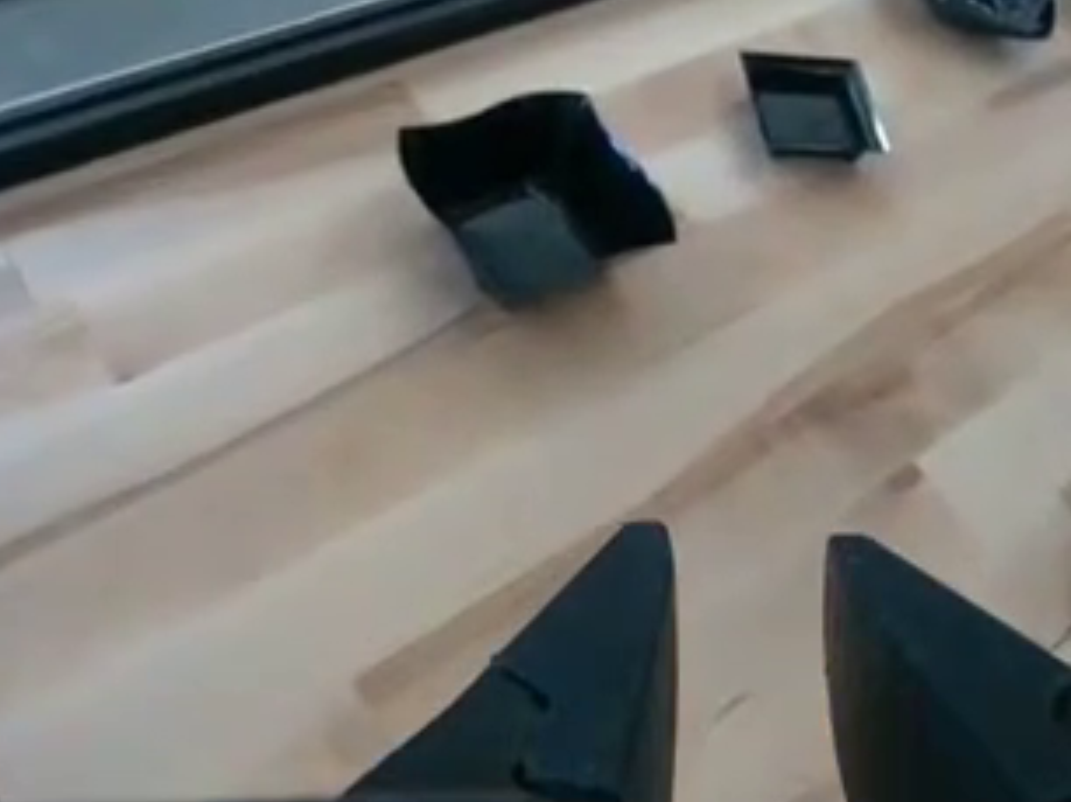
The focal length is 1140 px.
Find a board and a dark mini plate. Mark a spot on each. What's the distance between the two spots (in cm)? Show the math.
Board: at (71, 499), depth ≈ 36.1 cm
Dark mini plate: at (810, 89), depth ≈ 54.4 cm
Gap in the image plane ≈ 31.5 cm
Depth gap = 54.4 - 36.1 = 18.3 cm
Straight-line distance = sqrt(gap in the image plane^2 + depth gap^2) = sqrt(31.5^2 + 18.3^2) = 36.4 cm
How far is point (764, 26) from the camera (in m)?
0.575
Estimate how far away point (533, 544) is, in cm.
39.1
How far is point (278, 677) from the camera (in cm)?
34.6
